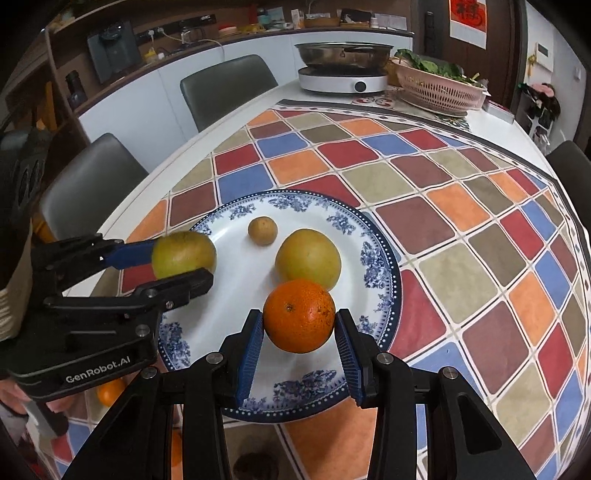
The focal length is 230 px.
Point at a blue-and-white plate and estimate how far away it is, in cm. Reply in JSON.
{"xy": [292, 385], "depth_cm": 13.6}
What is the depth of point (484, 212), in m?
0.21
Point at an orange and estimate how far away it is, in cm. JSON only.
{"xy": [298, 310], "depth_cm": 10.4}
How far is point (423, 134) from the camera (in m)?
0.32
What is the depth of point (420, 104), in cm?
39.5
